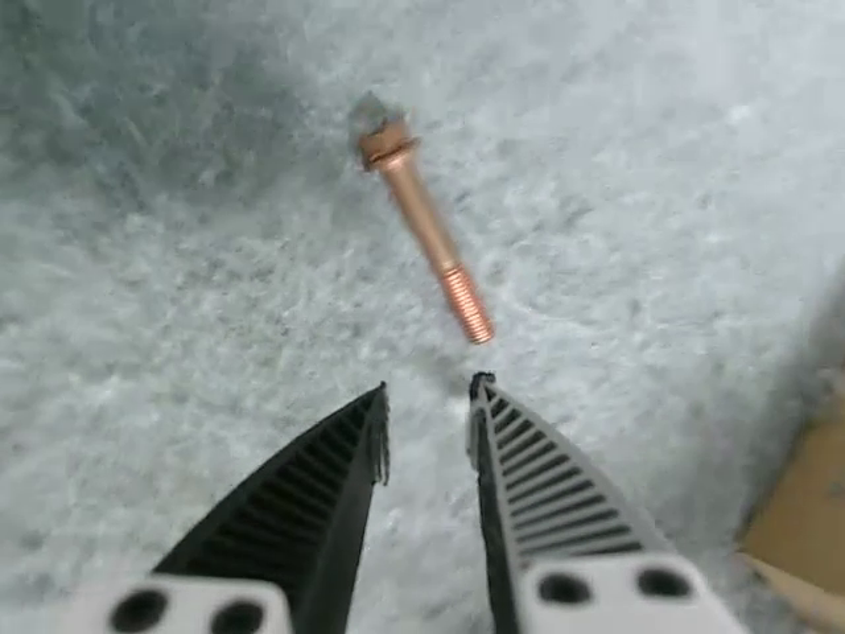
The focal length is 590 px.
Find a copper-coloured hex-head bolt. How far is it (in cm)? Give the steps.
Location: (386, 144)
Edge pixels: (359, 102), (487, 312)
Span in the image = √((487 - 359)² + (312 - 102)²) = 246 px
Actual span ≈ 7.8 cm
Depth = focal length × actual span / span in the image = 590 × 7.8 / 246 = 18.7 cm
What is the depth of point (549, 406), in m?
0.213
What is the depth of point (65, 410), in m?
0.156
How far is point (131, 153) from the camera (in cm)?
16.1
